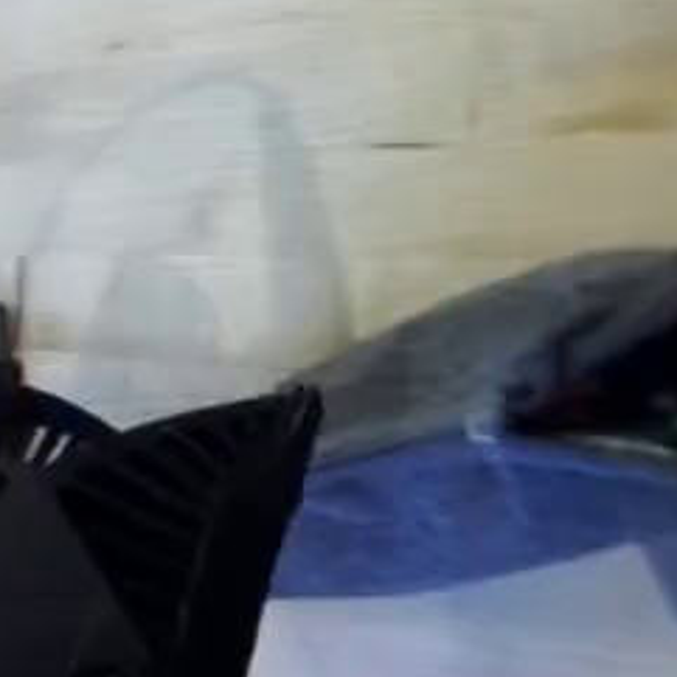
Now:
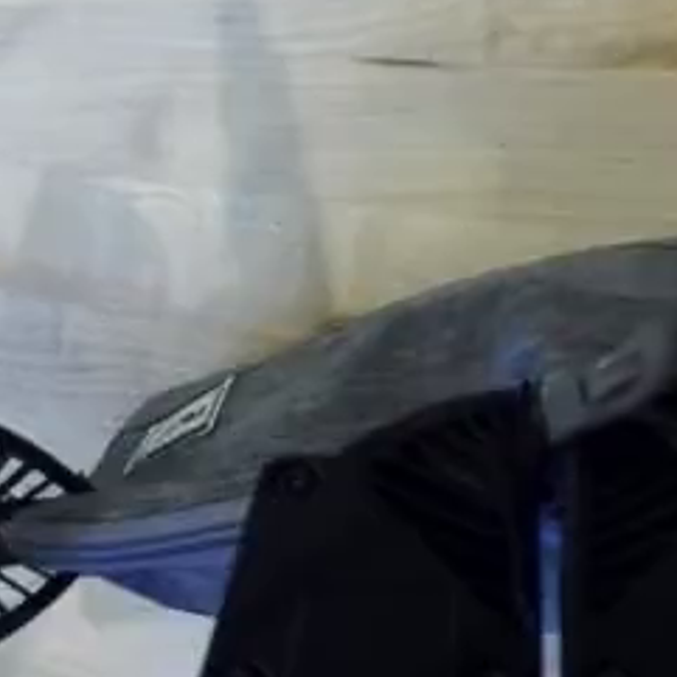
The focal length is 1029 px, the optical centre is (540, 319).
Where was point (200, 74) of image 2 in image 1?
[245, 168]
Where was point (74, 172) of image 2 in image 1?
[141, 254]
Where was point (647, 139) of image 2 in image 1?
[589, 184]
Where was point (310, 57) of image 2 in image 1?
[331, 148]
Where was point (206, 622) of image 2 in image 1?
hidden
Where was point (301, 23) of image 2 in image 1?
[324, 123]
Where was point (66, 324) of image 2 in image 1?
[133, 377]
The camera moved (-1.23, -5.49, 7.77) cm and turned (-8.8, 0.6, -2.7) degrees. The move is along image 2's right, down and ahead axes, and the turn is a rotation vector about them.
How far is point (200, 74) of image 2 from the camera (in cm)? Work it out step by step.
Match in image 1: (245, 168)
Lens distortion: small
Without the rotation = (245, 168) rotated by (8.8, -0.6, 2.7) degrees = (234, -14)
Shift in y = -14 - 74 = -88 px
Pixels from centre = -14 - 319 = -333 px
Depth = (focal length * move down - pixels from centre * move ahead) / shift = (1029 * (-5.49) - (-333) * 7.77) / (-88) = (-5649.21 - (-2587.41)) / (-88) = -3061.8 / (-88) = 34.8 cm
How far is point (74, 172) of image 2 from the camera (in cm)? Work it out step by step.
Match in image 1: (141, 254)
Lens distortion: small
Without the rotation = (141, 254) rotated by (8.8, -0.6, 2.7) degrees = (126, 72)
Shift in y = 72 - 172 = -100 px
Pixels from centre = 72 - 319 = -247 px
Depth = (focal length * move down - pixels from centre * move ahead) / shift = (1029 * (-5.49) - (-247) * 7.77) / (-100) = (-5649.21 - (-1919.19)) / (-100) = -3730.02 / (-100) = 37.3 cm
